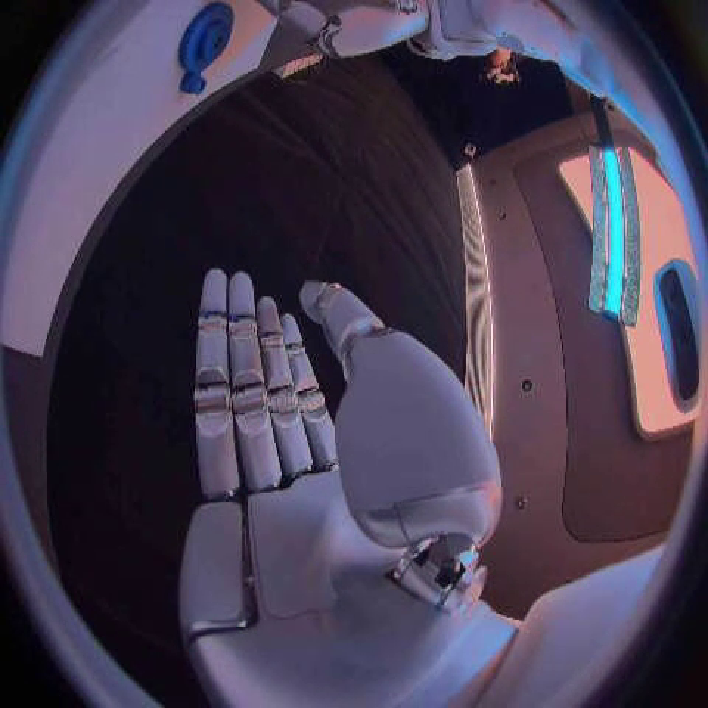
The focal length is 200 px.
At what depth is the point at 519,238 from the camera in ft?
4.29

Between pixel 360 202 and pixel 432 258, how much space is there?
68.2 cm

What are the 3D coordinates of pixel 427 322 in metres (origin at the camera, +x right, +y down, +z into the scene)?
(0.458, -0.145, 1.128)

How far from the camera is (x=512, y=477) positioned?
1130 mm

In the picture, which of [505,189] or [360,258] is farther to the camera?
[505,189]

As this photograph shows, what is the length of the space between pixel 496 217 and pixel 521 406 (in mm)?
1474

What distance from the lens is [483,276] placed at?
161.2cm

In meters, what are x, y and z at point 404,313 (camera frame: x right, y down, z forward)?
(0.276, -0.159, 0.976)

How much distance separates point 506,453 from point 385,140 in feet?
6.60

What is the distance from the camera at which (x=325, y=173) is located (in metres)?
0.67

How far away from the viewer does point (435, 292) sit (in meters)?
1.23

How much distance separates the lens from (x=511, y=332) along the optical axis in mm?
1347

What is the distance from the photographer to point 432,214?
1.31 m

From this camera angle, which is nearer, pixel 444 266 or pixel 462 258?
pixel 444 266

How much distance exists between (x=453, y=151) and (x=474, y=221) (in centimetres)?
87.0

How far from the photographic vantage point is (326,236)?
0.68m

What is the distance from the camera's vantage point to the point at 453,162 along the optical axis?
191.3 cm

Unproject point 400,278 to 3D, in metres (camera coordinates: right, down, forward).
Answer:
(0.256, -0.304, 0.967)

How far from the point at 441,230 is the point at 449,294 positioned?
1.415 ft

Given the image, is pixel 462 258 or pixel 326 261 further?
pixel 462 258

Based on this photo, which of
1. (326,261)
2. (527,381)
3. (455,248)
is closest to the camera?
(326,261)

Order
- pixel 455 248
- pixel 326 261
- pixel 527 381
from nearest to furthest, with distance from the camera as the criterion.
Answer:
pixel 326 261 < pixel 527 381 < pixel 455 248

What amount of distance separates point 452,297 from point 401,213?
721 millimetres
